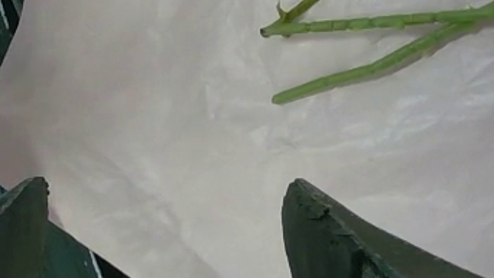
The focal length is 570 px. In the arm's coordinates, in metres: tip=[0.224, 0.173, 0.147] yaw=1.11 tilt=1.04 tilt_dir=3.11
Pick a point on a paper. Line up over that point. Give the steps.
Paper: at (488, 154)
Going straight down, the gripper lands at: (334, 167)
Offset right in the image ≈ 0.064 m
Offset up in the image ≈ 0.007 m
Image right, in the arm's axes = (cos(yaw), sin(yaw)) = (cos(1.11), sin(1.11)) = (0.445, 0.896)
Image up, in the arm's axes = (-sin(yaw), cos(yaw)) = (-0.896, 0.445)
Move = offset right × image right + offset up × image up = 0.064 × (0.445, 0.896) + 0.007 × (-0.896, 0.445) = (0.022, 0.060) m
New position = tip + move = (0.224, 0.173) + (0.022, 0.060) = (0.246, 0.233) m
Length of the move = √(0.022² + 0.060²) = 0.064 m
Already lined up (within 0.02 m)? 0.064 ≥ 0.02, so no
